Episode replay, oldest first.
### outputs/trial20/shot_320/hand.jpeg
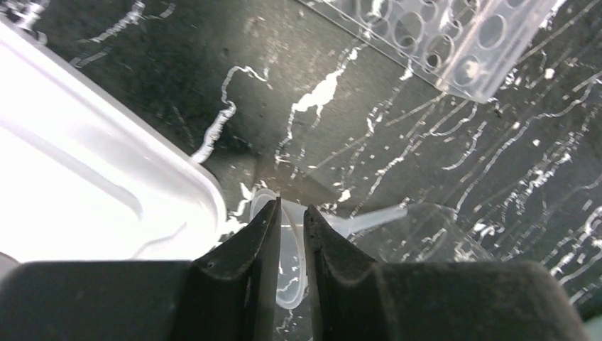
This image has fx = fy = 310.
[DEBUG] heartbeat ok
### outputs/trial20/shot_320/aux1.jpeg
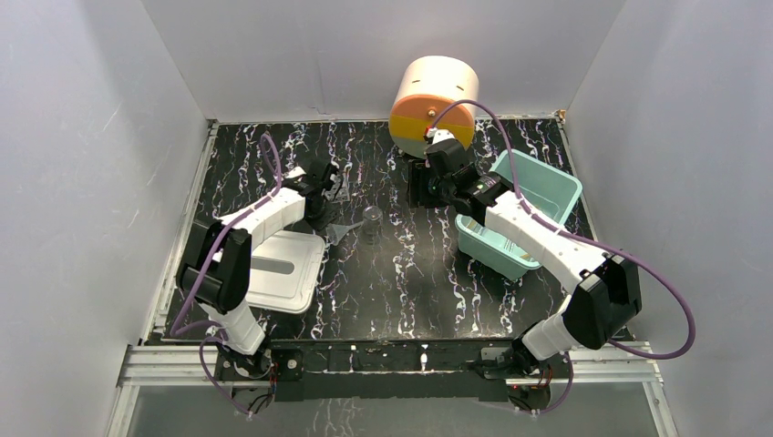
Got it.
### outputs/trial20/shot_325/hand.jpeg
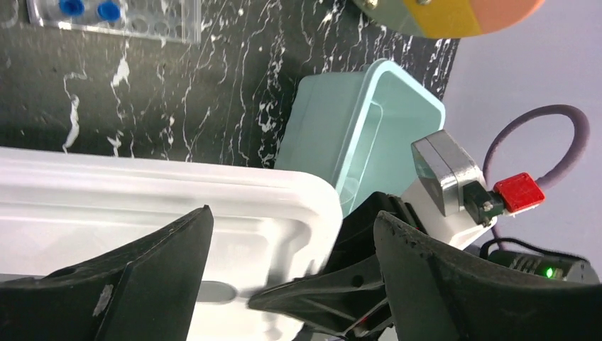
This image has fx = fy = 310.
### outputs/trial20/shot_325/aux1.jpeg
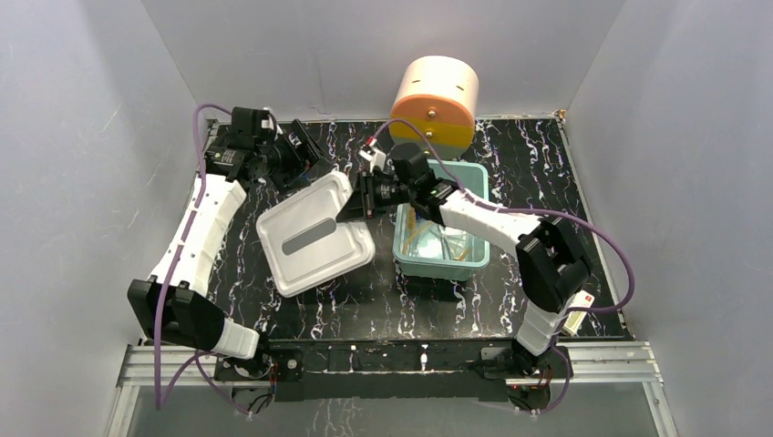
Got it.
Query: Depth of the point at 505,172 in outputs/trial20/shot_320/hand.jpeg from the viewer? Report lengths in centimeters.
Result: About 22.3 cm from the camera.
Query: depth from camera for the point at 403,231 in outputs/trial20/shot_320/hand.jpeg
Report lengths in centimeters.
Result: The camera is 22.5 cm from the point at 403,231 in outputs/trial20/shot_320/hand.jpeg.
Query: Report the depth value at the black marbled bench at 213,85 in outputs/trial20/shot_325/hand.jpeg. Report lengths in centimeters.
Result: The depth is 36.6 cm.
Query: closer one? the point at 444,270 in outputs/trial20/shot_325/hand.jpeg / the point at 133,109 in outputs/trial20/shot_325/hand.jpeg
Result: I'd say the point at 444,270 in outputs/trial20/shot_325/hand.jpeg.
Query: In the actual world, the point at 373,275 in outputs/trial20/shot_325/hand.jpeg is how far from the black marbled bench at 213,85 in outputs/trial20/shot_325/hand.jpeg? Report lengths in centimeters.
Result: About 28.1 cm apart.
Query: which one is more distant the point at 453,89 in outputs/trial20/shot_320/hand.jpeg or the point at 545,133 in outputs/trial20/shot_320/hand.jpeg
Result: I think the point at 545,133 in outputs/trial20/shot_320/hand.jpeg.
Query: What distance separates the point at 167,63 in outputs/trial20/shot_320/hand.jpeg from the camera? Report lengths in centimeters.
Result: The depth is 14.4 cm.
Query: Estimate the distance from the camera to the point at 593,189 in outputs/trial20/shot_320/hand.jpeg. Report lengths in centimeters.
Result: 25.4 cm.
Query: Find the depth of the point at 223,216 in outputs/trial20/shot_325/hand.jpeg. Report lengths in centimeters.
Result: About 16.8 cm from the camera.
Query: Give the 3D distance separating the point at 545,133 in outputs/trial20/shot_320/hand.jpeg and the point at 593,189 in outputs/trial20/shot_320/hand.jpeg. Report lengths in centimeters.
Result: approx 9.1 cm
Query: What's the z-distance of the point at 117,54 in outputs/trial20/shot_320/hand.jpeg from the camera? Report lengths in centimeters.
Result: It's 13.8 cm away.
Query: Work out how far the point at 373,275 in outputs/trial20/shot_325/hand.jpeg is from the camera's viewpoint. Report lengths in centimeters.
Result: Approximately 20.0 cm.
